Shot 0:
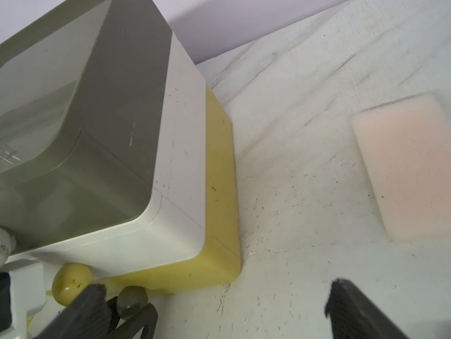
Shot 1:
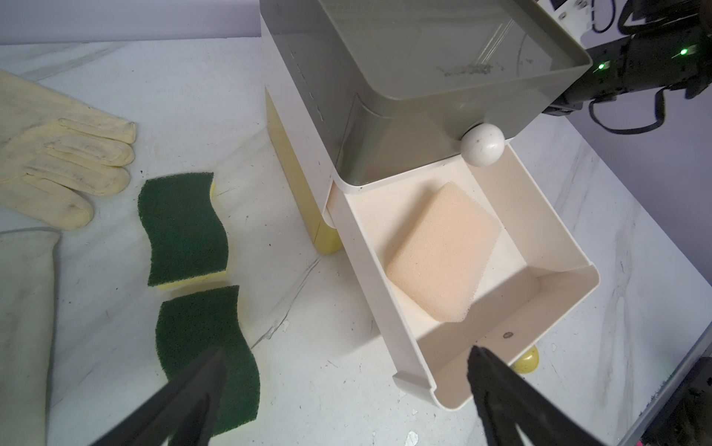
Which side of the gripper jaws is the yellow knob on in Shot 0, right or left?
left

